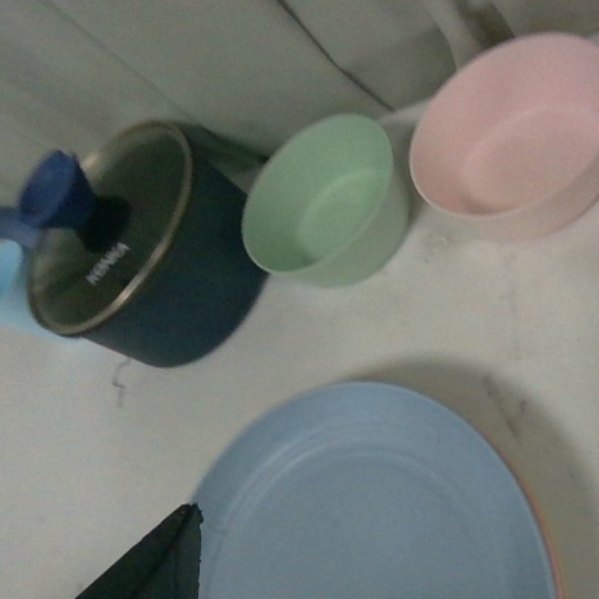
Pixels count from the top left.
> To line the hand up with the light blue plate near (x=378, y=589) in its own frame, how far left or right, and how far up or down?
0.6 centimetres to the left, 18.0 centimetres down.
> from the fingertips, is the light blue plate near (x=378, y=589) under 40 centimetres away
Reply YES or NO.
YES.
